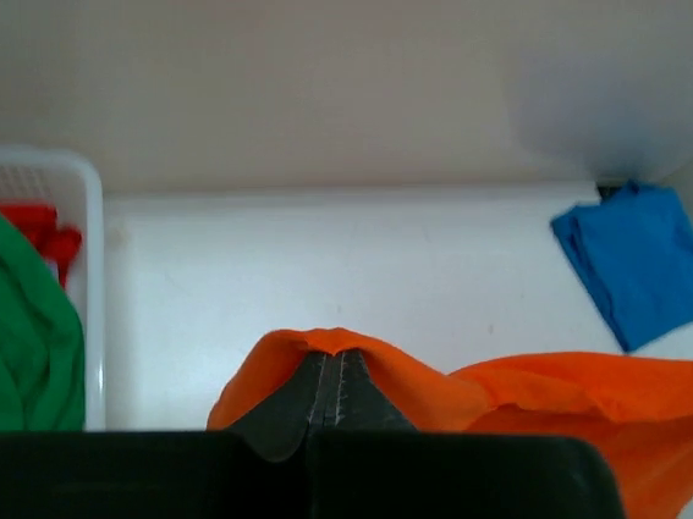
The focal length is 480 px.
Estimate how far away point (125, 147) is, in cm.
48.7
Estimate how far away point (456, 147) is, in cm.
60.7
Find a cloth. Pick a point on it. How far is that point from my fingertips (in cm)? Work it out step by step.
Where the fingertips would meet: pixel (336, 351), depth ~ 14.9 cm
Cloth: pixel (652, 280), depth ~ 72.6 cm
Ahead = object depth - fingertip depth = 72.6 - 14.9 = 57.7 cm
Right of the fingertips ~ 46.1 cm
Down from the fingertips ~ -4.3 cm
Distance = sqrt(ahead**2 + right**2 + down**2) = sqrt(57.7**2 + 46.1**2 + (-4.3)**2) = 74.0 cm
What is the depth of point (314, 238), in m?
0.60
